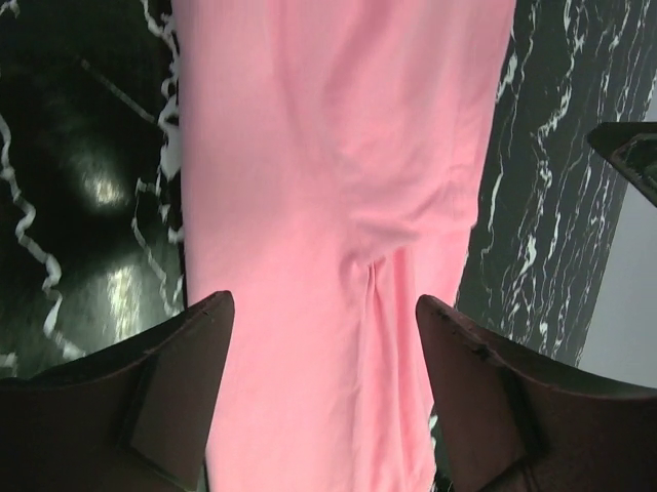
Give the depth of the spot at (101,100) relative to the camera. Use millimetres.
The spot at (101,100) has a depth from the camera of 148 millimetres.
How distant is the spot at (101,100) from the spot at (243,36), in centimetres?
The distance from the spot at (243,36) to the spot at (101,100) is 6.3 centimetres.
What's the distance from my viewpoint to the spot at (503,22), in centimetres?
The range from the camera to the spot at (503,22) is 26.8 centimetres.
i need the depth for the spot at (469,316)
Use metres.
From where the picture was taken, the spot at (469,316) is about 0.371 metres away.
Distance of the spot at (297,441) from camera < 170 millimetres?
no
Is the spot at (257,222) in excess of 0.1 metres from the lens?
yes
